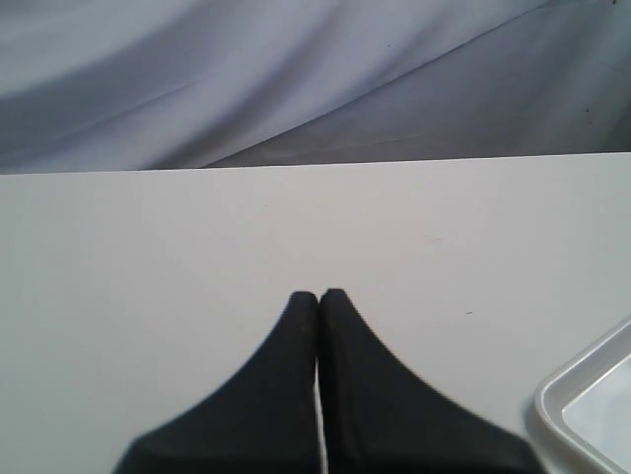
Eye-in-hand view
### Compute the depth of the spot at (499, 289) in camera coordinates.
43.6 centimeters

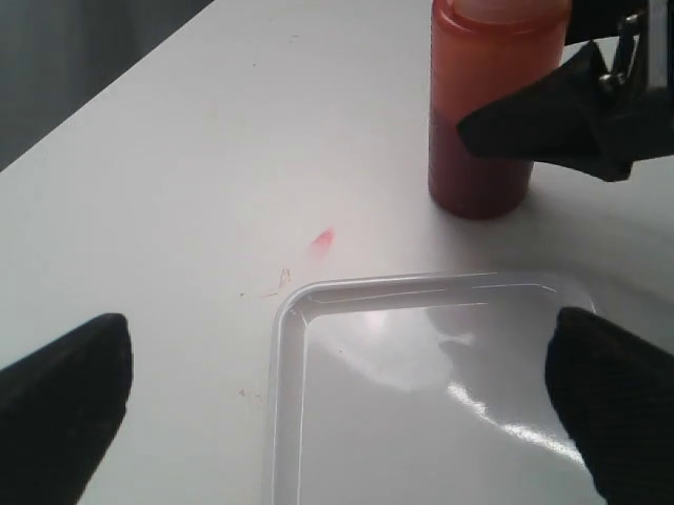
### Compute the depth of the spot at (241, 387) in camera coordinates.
31.5 centimeters

